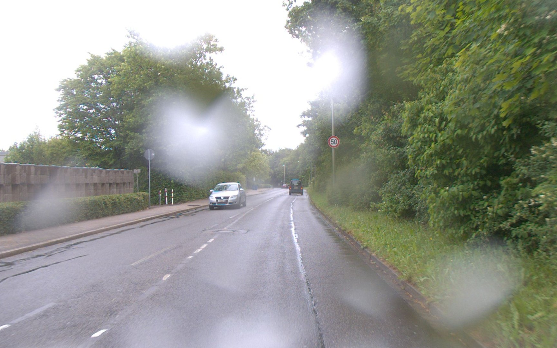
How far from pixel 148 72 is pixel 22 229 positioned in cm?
2195

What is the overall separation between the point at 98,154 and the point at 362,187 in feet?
92.6

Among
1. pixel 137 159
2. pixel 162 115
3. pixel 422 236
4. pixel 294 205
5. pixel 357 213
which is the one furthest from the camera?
pixel 137 159

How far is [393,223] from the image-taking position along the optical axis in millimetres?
13603

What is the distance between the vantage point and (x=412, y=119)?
935cm

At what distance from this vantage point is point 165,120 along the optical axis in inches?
1394

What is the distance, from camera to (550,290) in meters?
5.43

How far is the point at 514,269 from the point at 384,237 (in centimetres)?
465

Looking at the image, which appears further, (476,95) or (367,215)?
(367,215)

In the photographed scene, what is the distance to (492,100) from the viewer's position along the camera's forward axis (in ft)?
22.2

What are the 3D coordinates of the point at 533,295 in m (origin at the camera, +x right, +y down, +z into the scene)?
(2.69, 1.23, 5.44)

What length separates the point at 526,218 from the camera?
24.6ft

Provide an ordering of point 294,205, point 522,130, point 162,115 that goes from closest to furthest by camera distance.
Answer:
point 522,130 → point 294,205 → point 162,115

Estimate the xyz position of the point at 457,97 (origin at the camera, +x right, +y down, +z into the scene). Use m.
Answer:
(2.81, -1.14, 8.10)

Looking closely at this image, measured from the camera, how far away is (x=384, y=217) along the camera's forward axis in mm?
15227

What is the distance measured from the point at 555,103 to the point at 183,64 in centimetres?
3312

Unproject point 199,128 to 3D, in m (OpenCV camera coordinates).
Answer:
(-5.76, -3.14, 38.10)

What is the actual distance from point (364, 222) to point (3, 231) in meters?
10.2

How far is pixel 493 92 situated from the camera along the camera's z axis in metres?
7.33

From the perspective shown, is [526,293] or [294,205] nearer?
[526,293]

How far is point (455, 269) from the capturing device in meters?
7.14

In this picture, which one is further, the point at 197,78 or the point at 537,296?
the point at 197,78

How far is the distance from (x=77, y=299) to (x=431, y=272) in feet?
15.1
